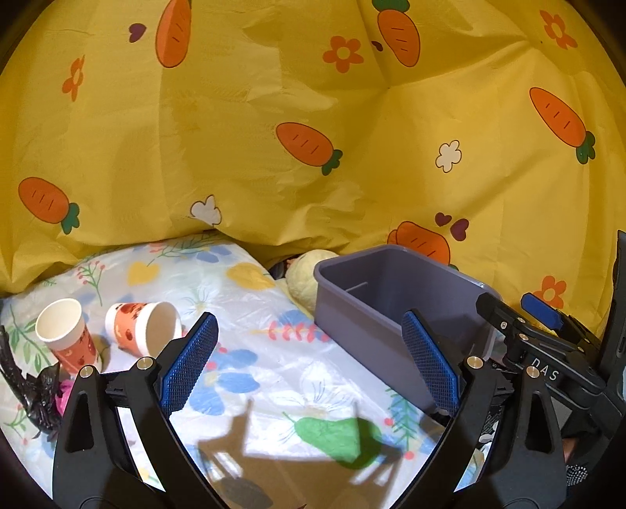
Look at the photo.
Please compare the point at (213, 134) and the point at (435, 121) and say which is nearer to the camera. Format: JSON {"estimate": "point at (213, 134)"}
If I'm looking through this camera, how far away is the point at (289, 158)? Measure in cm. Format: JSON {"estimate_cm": 46.7}
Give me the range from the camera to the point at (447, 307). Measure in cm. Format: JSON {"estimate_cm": 36.0}
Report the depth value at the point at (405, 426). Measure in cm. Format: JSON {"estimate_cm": 17.6}
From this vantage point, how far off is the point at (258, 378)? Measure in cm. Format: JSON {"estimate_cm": 22.0}
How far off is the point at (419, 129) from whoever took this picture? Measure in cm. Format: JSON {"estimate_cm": 42.5}
